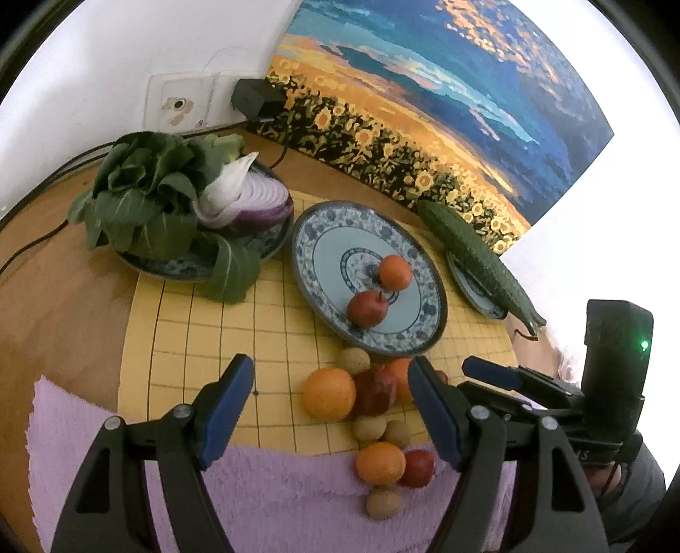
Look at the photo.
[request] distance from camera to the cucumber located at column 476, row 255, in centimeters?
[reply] 30.5 centimeters from the camera.
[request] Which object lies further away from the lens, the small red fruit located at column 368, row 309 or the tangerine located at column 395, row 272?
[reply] Probably the tangerine.
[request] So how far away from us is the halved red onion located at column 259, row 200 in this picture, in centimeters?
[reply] Depth: 17.2 centimeters.
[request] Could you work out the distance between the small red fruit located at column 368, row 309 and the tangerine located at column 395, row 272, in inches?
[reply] Around 2.3 inches, point to point.
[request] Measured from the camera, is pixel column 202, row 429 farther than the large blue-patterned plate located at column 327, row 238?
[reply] no
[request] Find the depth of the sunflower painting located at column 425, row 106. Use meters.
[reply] Its depth is about 0.262 meters.
